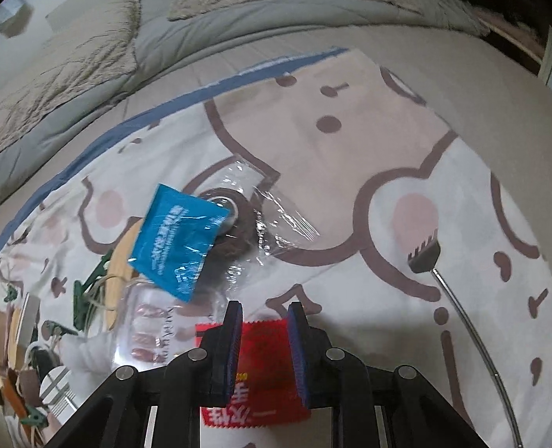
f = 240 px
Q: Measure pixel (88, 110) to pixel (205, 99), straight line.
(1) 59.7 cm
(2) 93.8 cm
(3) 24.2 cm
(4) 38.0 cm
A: 4
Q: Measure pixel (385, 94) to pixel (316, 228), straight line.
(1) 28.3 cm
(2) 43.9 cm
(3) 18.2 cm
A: 3
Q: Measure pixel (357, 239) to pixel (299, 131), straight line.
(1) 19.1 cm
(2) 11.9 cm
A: 2
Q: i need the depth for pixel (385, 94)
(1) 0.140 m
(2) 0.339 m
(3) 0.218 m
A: 3
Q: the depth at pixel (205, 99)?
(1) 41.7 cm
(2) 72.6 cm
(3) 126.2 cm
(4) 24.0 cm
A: 4
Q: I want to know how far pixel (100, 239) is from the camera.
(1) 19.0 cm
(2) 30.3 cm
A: 1
